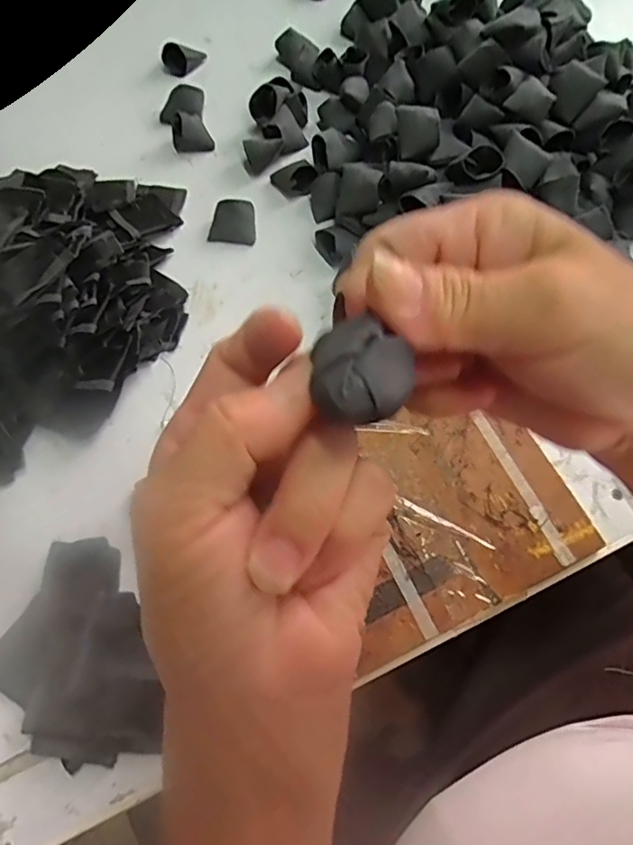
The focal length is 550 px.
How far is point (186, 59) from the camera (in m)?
0.578
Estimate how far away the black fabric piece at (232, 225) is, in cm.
49.2
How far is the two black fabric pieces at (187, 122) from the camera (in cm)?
54.5
